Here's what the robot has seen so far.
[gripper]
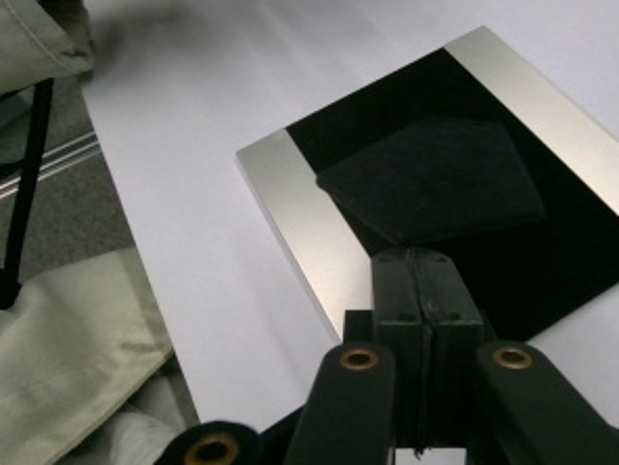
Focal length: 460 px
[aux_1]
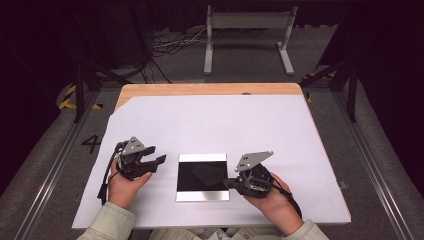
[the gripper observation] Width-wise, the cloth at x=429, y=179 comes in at 9.2 cm.
